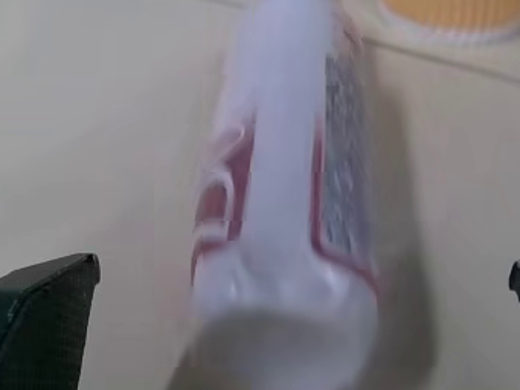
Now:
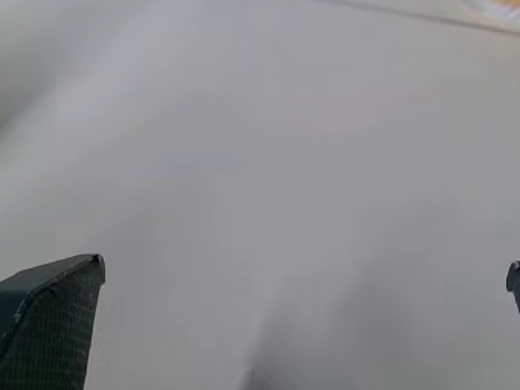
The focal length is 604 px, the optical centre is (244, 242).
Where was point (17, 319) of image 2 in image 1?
on the gripper
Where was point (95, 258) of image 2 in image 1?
on the gripper
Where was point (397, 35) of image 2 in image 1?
hidden
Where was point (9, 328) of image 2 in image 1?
on the gripper
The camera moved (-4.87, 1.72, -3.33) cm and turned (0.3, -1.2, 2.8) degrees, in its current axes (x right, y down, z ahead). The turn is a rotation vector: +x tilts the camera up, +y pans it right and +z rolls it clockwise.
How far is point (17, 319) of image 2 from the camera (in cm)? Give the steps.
Same point in image 1: it moves with the camera, so can't triangulate
Depth by eye ≈ 7.1 cm
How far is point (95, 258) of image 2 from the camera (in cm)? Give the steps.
Same point in image 1: it moves with the camera, so can't triangulate
Depth by eye ≈ 10.2 cm
